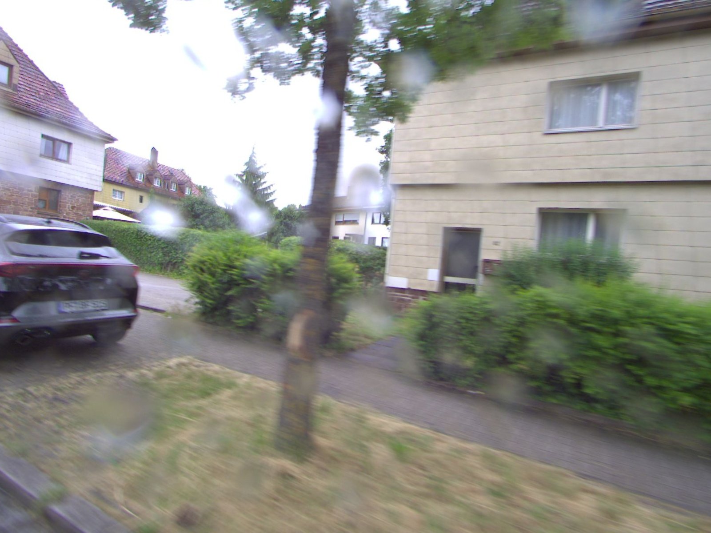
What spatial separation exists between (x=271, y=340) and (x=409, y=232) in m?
5.65

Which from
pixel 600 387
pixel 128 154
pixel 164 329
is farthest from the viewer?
pixel 128 154

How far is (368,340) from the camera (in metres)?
7.63

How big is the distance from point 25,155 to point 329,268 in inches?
977

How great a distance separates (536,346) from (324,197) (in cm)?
331

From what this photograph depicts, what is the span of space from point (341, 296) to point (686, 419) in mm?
4209

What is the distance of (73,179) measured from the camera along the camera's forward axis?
2314 centimetres

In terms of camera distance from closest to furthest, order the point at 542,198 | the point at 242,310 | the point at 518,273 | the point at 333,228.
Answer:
1. the point at 333,228
2. the point at 242,310
3. the point at 518,273
4. the point at 542,198

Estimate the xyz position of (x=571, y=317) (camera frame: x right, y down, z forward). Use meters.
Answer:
(2.37, 0.54, 4.94)

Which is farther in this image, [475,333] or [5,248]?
[475,333]

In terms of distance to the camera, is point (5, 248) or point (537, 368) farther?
point (537, 368)

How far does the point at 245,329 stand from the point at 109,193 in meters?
51.5

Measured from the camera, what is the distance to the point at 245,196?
35.3 m

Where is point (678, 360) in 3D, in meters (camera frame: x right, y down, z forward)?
(3.10, 0.87, 4.37)

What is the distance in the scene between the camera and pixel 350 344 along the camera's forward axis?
6.84 m

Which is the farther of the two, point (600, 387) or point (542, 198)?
point (542, 198)

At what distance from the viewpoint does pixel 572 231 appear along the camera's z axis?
32.8 feet

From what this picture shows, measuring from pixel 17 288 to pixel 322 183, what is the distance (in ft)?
11.0

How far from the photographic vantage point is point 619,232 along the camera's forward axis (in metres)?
9.59

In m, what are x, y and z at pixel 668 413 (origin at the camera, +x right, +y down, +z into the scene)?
(3.22, 1.46, 4.65)

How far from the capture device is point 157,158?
2359 inches

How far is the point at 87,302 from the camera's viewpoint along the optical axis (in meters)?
4.55

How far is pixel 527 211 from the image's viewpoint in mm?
10021
